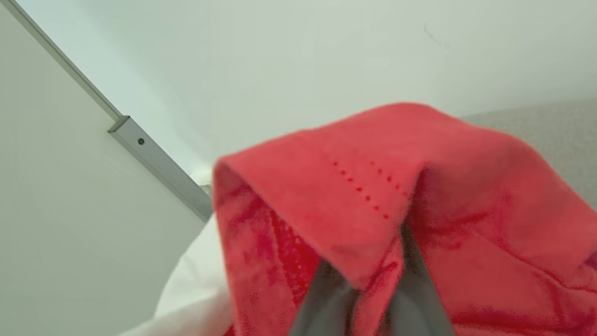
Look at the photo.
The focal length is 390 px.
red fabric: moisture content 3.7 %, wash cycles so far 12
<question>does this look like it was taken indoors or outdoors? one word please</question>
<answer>indoors</answer>
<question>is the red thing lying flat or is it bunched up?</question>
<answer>bunched up and folded over</answer>
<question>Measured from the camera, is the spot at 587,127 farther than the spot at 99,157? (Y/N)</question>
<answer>N</answer>
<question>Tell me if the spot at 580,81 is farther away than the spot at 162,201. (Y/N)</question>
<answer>N</answer>
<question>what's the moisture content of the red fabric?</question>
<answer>the red fabric's moisture content is 3.7 %.</answer>
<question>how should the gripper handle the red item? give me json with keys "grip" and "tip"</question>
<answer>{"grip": "firm pinch on the fabric", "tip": "lift slowly so the loose folds don't snag or slip out"}</answer>
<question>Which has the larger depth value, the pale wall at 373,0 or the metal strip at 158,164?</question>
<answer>the metal strip</answer>
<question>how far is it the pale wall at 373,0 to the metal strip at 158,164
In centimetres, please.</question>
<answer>about 56.5 centimeters</answer>
